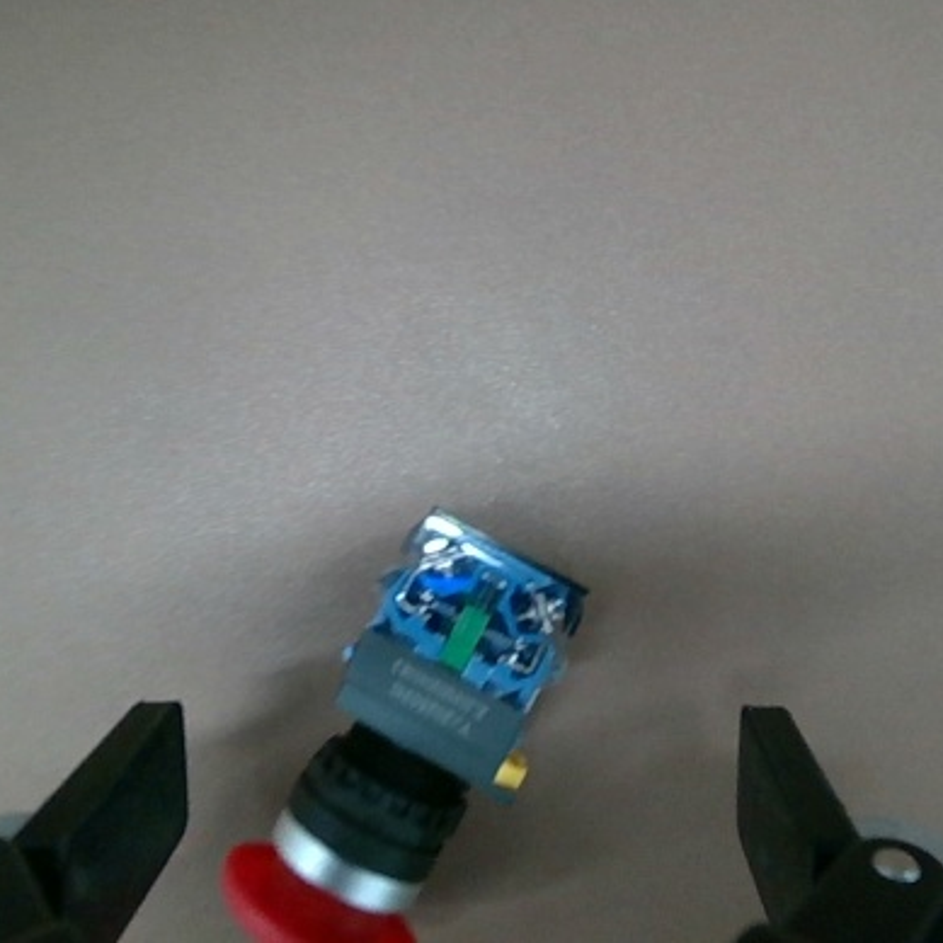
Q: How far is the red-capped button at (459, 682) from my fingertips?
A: 0.3 in
